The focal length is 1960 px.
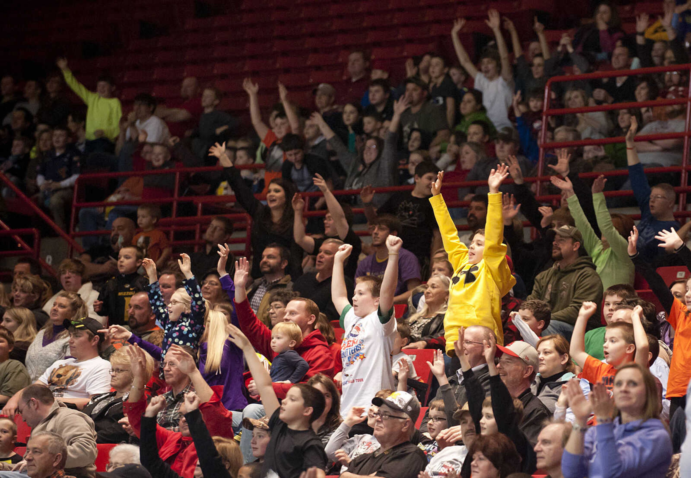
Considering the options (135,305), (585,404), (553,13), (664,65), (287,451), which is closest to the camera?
(585,404)

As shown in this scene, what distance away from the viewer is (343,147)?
20.9 metres

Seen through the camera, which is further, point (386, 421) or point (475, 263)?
point (475, 263)

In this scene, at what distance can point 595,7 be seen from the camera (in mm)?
23500

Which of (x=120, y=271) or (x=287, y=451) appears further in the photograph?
(x=120, y=271)

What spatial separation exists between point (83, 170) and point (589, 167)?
8.31 metres

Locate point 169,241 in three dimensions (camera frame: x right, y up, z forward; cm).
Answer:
(-185, -2, 2053)

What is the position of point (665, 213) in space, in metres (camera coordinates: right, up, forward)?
(2.52, 0.20, 15.42)

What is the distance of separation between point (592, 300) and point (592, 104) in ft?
18.4

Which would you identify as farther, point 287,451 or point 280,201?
point 280,201

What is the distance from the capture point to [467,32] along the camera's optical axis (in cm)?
2372

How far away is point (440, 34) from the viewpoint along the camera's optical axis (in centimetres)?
2469

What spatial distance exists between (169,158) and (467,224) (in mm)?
5746

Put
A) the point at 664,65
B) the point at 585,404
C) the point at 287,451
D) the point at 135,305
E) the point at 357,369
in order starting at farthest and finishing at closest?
the point at 664,65, the point at 135,305, the point at 357,369, the point at 287,451, the point at 585,404

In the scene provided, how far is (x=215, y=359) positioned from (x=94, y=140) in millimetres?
11906

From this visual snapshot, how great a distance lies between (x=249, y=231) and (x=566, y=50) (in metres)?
4.37

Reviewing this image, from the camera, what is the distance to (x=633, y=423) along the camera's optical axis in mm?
8164

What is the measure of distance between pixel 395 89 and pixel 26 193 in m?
4.87

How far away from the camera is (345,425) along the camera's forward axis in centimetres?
1076

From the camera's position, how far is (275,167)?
21.0 m

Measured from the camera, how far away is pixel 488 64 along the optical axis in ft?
71.6

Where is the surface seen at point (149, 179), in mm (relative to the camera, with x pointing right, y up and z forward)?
(-2223, 673, 22203)

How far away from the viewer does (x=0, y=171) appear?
22781 millimetres
